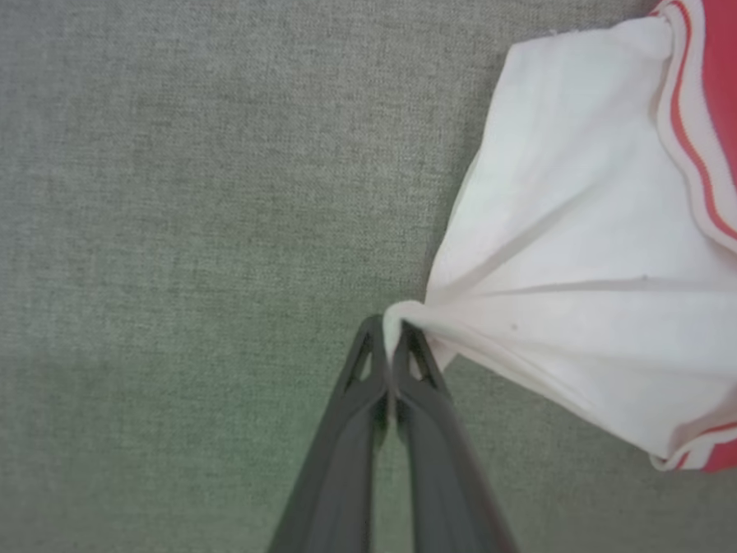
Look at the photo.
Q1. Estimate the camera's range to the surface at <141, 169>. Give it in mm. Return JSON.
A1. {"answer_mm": 123}

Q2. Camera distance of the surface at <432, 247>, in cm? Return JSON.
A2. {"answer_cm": 11.7}

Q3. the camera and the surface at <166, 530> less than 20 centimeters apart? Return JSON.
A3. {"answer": true}

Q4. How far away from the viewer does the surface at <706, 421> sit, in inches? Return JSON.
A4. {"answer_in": 4.5}

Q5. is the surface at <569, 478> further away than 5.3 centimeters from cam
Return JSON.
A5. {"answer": true}

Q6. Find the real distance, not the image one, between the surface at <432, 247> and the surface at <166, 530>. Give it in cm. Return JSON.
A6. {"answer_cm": 12.0}

